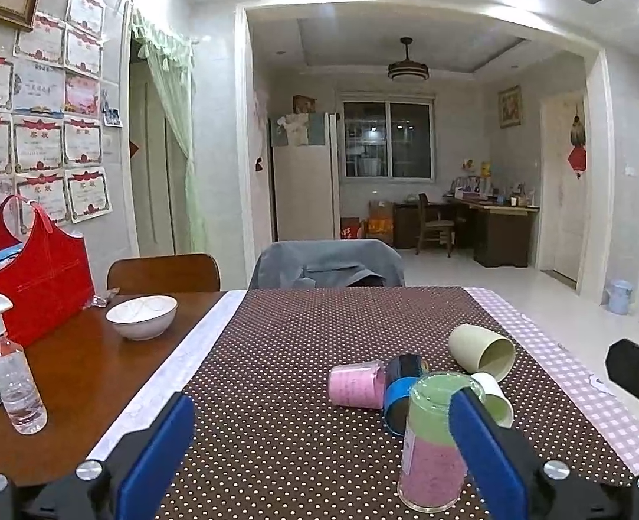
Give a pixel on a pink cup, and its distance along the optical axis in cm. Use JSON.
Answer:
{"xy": [356, 385], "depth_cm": 44.7}

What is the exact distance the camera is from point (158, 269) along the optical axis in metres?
1.160

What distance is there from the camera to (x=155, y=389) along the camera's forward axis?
511 mm

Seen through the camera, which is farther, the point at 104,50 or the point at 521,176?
the point at 521,176

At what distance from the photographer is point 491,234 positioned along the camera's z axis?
3.907 metres

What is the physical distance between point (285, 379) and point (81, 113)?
1.346 meters

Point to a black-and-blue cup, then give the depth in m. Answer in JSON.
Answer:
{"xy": [400, 390], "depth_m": 0.410}

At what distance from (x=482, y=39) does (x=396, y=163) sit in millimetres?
2404

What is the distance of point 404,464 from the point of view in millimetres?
296

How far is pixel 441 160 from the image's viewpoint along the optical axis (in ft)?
17.171

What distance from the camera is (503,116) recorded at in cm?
450.4

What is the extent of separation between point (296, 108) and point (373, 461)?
4.359 m

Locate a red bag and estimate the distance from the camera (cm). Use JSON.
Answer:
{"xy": [34, 275], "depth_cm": 70.9}

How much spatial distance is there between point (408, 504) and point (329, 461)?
107 millimetres

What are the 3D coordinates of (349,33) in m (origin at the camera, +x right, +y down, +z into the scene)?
(0.324, -2.572, 3.525)

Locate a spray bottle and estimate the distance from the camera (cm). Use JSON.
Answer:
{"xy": [13, 375], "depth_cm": 36.6}

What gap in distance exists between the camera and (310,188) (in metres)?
4.144

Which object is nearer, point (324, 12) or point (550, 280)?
point (324, 12)

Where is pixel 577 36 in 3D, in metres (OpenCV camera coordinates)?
(2.315, -2.132, 2.212)

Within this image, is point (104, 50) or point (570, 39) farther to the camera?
point (570, 39)

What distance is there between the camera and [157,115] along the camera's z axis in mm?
2288

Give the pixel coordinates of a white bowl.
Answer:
[141, 316]
